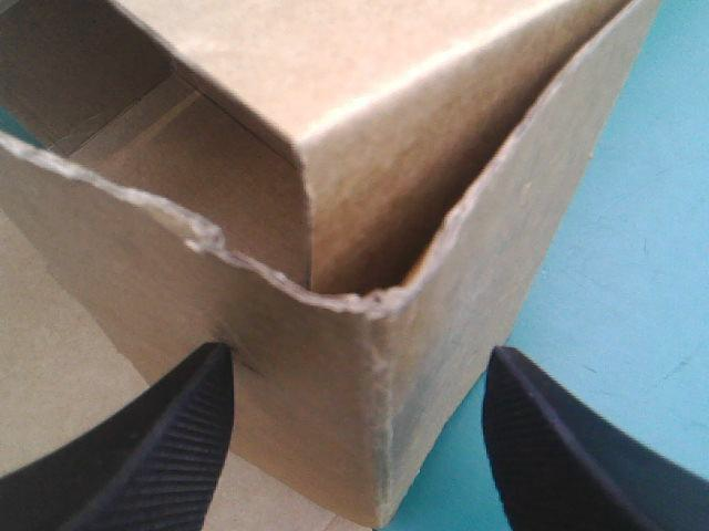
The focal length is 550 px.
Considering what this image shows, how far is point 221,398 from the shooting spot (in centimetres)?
11.1

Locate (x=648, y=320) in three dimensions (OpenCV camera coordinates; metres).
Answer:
(0.128, 0.035, 0.240)

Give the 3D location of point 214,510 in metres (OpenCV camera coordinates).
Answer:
(-0.062, 0.121, 0.247)

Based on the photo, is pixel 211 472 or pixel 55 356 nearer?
pixel 211 472

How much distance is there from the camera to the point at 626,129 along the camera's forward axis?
27.8 cm

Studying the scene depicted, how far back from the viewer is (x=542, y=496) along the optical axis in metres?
0.091

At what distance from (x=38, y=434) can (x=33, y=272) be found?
9.3 centimetres

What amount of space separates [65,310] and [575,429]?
0.293m

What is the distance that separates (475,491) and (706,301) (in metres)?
0.128

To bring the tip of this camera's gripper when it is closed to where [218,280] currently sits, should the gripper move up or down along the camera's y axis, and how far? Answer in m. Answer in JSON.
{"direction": "up", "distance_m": 0.025}

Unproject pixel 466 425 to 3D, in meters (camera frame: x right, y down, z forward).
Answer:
(0.049, 0.081, 0.238)

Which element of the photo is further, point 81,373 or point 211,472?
point 81,373

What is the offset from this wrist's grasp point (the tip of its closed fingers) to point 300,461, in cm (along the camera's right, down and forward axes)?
(-1.9, 4.2, 6.2)

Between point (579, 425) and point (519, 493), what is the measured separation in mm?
23

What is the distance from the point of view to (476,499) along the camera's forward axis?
0.742ft

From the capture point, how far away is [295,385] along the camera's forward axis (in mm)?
115

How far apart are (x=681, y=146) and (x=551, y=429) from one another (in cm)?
23.5

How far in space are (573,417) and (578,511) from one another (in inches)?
0.63

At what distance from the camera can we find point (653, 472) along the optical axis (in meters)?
0.074

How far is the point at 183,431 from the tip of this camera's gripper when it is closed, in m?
0.043

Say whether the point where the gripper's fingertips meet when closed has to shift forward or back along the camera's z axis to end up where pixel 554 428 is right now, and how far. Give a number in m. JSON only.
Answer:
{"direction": "back", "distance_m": 0.036}

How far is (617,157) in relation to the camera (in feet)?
0.899

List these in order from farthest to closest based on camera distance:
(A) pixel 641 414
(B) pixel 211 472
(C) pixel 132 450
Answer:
(A) pixel 641 414 > (B) pixel 211 472 > (C) pixel 132 450

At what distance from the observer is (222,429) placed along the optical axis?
0.113m

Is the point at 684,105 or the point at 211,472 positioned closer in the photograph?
the point at 211,472

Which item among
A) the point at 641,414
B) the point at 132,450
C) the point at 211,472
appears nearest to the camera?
the point at 132,450

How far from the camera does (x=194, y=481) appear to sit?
0.098 meters
